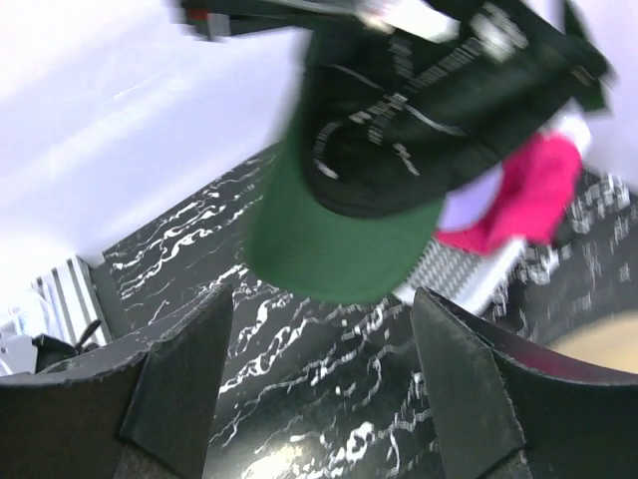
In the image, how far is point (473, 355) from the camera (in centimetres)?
8.8

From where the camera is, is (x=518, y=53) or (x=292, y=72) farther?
(x=292, y=72)

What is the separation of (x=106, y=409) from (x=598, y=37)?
0.619m

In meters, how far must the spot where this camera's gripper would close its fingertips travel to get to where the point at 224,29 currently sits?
0.163

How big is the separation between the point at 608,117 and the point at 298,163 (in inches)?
19.33

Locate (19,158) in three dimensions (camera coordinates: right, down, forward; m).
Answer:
(-0.452, -0.127, 0.574)

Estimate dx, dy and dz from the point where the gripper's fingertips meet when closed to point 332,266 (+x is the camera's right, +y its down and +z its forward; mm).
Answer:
(9, -2, 152)

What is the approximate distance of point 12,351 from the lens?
400 mm

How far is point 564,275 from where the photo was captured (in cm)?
50.4

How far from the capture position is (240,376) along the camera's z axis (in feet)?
1.699

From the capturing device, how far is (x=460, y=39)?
0.252 metres

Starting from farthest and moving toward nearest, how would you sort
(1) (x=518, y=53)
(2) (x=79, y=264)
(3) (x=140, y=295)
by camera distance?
1. (2) (x=79, y=264)
2. (3) (x=140, y=295)
3. (1) (x=518, y=53)

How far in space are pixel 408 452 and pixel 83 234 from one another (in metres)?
0.644

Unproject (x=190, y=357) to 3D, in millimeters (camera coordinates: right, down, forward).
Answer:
(-36, 31, 105)

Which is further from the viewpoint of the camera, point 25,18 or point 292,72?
point 292,72

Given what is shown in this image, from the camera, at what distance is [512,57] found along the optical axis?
9.71 inches

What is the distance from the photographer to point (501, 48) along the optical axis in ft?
0.806

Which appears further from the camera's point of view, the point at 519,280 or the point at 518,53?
the point at 519,280

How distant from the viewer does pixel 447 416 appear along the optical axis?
0.107m

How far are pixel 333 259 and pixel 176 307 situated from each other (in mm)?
393

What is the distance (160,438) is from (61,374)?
0.095 ft

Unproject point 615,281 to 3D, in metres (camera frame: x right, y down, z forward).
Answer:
(0.368, 0.048, 0.485)

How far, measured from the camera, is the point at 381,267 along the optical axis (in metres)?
0.309

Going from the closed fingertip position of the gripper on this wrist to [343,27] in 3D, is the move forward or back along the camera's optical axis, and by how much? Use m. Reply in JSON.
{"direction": "forward", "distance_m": 0.070}

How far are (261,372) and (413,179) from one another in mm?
339

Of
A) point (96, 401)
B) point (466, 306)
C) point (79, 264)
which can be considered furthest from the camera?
point (79, 264)

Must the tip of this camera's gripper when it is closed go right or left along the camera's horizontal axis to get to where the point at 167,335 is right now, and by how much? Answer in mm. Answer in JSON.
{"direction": "left", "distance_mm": 36}
